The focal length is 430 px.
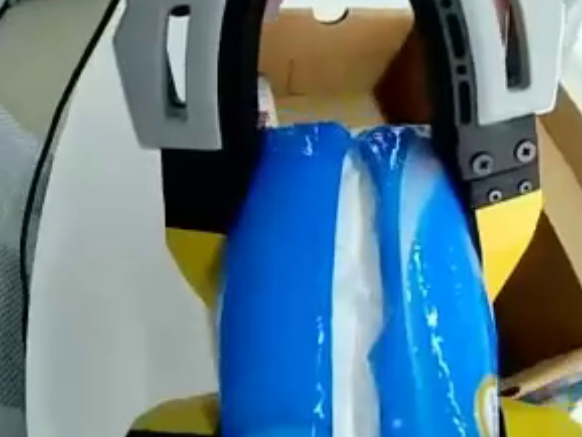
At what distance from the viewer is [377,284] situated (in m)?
0.088

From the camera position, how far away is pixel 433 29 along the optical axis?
83 millimetres

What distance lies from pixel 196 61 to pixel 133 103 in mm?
20

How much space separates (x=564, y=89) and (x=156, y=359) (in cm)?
41.1

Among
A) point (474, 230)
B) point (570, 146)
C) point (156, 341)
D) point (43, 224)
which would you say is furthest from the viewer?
point (570, 146)

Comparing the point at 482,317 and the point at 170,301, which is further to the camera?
the point at 170,301

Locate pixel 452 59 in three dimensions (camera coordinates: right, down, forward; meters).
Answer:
(0.034, -0.035, 0.083)

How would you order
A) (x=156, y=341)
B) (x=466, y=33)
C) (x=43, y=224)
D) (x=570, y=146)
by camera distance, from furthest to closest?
(x=570, y=146) > (x=43, y=224) > (x=156, y=341) > (x=466, y=33)

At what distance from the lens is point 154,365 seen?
0.772 feet

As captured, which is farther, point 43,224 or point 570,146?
point 570,146

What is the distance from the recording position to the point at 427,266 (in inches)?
3.48

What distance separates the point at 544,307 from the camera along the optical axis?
20.5 centimetres

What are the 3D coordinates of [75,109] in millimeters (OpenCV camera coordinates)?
(-199, -94, 343)

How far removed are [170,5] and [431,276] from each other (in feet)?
0.272

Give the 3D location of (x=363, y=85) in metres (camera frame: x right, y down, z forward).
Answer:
(0.063, -0.119, 0.364)

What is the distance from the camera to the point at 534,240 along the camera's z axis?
214mm

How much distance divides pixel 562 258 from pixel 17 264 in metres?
0.346

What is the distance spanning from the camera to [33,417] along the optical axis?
20.6 cm

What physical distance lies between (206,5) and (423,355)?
85mm

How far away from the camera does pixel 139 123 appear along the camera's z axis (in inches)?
3.88

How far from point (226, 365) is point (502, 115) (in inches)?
3.28

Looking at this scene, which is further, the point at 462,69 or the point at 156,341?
the point at 156,341

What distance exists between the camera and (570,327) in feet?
0.606
